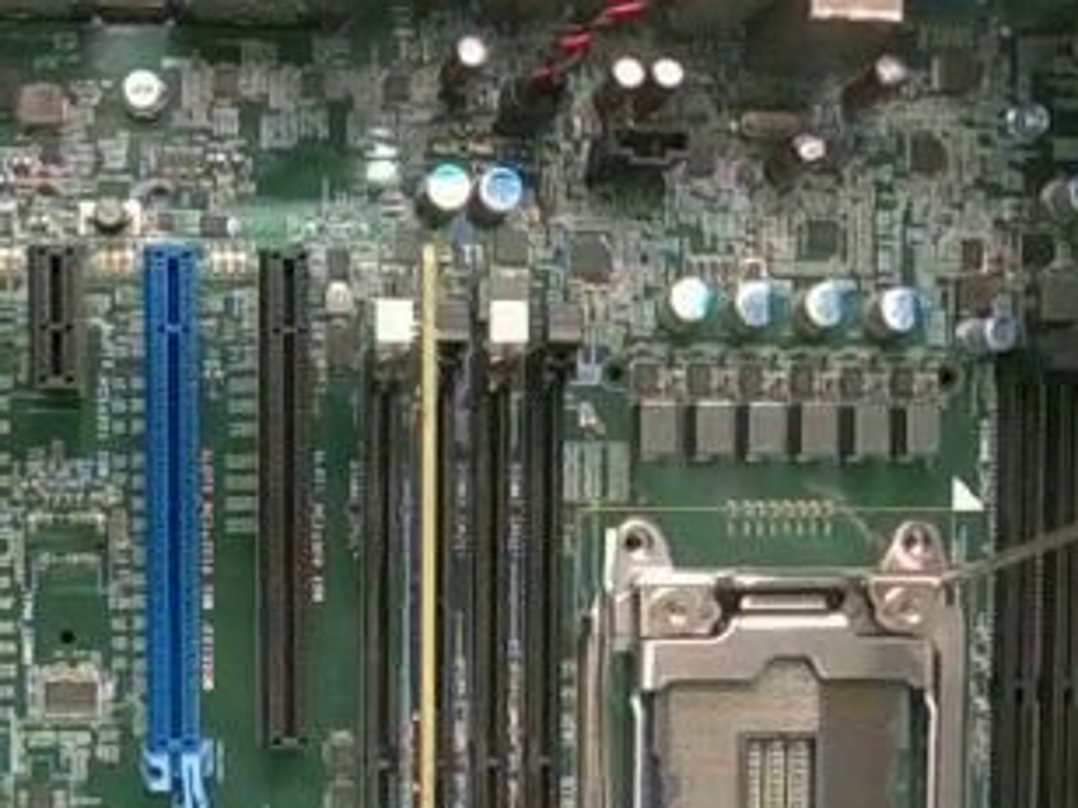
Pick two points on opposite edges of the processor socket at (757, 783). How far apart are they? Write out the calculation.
Physical span ≈ 7.6 cm
Endpoints: (582, 783), (960, 783)
Apparent span = 960 − 582 = 378 px
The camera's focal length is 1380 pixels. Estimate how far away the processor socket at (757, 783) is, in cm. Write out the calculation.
Distance = focal length × physical span / apparent span = 1380 × 7.6 / 378 = 27.7 cm
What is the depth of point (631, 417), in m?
0.262
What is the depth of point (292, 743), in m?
0.254
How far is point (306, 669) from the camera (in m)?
0.257
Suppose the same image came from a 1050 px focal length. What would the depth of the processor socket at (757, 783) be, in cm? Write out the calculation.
Distance = focal length × physical span / apparent span = 1050 × 7.6 / 378 = 21.1 cm
